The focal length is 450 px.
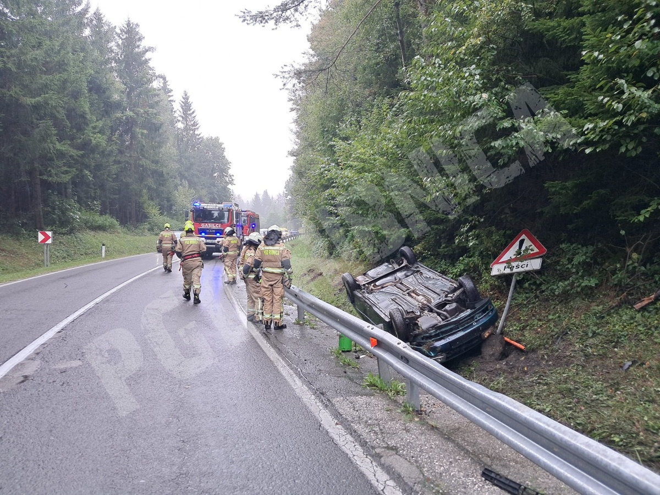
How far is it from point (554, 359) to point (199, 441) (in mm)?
4144

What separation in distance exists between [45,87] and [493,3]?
25.3m

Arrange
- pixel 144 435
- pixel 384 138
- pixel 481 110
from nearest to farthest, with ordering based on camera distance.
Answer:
pixel 144 435, pixel 481 110, pixel 384 138

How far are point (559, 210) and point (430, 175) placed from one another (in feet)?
9.80

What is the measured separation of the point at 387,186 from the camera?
10.4m

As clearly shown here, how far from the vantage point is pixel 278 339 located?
7305 millimetres

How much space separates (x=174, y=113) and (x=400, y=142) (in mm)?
72469

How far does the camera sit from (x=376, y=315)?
669cm

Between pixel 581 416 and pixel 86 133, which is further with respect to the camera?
pixel 86 133

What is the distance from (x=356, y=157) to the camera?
1140 centimetres

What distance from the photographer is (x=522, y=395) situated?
4.90 m

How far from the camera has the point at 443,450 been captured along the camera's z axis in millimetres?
3484

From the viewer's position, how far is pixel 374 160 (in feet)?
35.5

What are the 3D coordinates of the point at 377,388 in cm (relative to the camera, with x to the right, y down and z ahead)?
(53, 158, 499)

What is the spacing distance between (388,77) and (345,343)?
12689mm

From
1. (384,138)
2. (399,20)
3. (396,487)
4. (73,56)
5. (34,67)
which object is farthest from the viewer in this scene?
(73,56)

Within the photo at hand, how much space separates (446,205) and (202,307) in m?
5.72

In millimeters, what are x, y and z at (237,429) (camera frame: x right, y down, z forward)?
(-806, 1595, 3906)

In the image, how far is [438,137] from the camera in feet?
24.1

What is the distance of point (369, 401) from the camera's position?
4559 mm

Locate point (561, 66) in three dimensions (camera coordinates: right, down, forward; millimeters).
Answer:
(3320, -2595, 6395)

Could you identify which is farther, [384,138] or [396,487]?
[384,138]

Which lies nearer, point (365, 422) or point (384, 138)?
point (365, 422)
